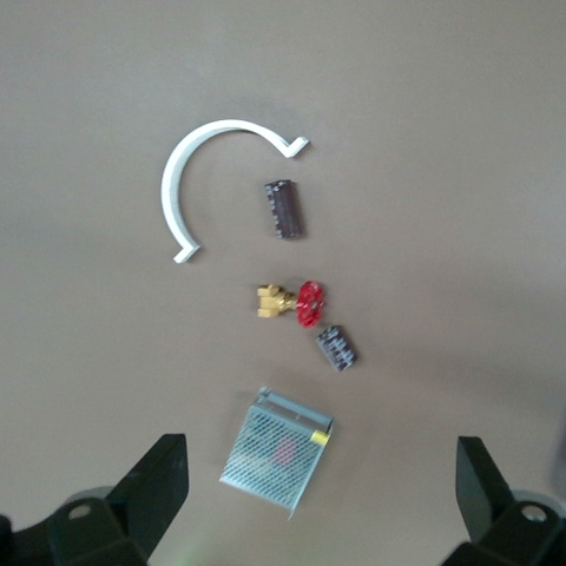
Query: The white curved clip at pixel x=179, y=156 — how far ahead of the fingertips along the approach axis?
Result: approximately 13.8 in
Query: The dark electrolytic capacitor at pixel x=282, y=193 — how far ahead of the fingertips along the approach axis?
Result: approximately 13.7 in
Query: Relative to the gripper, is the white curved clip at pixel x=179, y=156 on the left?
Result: yes
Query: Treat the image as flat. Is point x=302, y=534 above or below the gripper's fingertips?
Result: below
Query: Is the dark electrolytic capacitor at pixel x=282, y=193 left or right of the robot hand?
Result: left
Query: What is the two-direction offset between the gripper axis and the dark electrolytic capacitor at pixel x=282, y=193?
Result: left: 2.5 in / up: 5.3 in
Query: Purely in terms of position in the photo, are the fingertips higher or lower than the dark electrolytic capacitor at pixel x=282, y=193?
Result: lower
